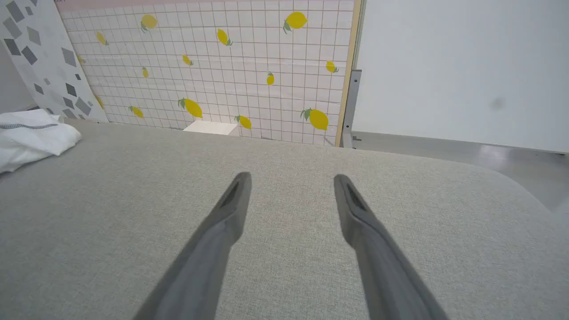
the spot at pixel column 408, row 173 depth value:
14.5 in
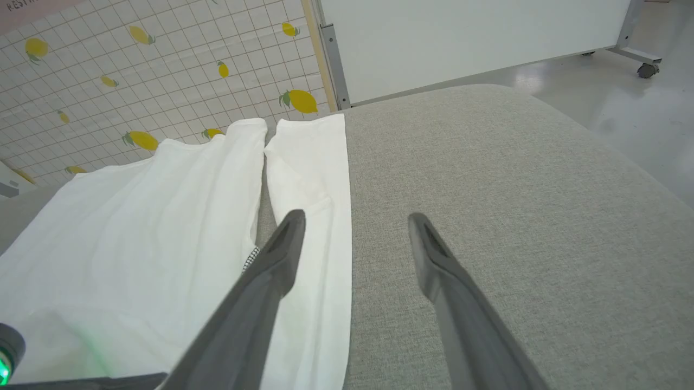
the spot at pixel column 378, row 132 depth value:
13.4 in
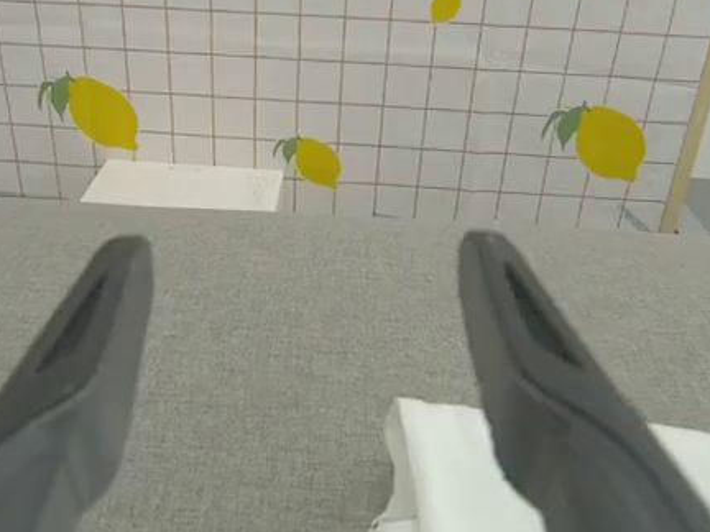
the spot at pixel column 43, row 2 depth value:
34.3 in
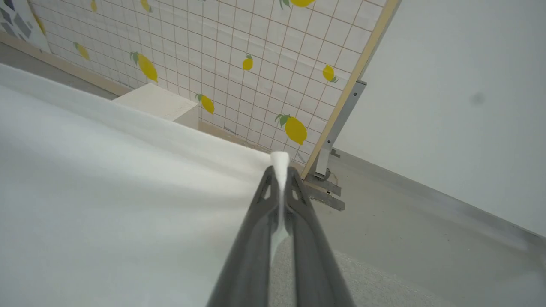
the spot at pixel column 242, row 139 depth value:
32.3 in
